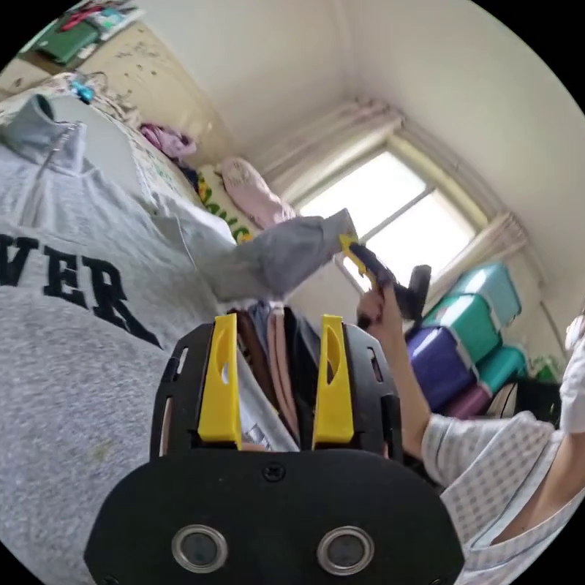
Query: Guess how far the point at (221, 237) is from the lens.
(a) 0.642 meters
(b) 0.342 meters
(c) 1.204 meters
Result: a
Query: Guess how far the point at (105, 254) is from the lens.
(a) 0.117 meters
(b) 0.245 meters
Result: b
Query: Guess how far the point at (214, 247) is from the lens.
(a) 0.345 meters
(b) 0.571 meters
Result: b
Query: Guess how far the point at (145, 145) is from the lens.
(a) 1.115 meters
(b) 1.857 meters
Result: a
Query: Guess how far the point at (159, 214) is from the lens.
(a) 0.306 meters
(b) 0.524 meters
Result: b
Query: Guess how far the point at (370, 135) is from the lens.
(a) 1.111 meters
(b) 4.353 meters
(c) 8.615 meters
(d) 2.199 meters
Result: d
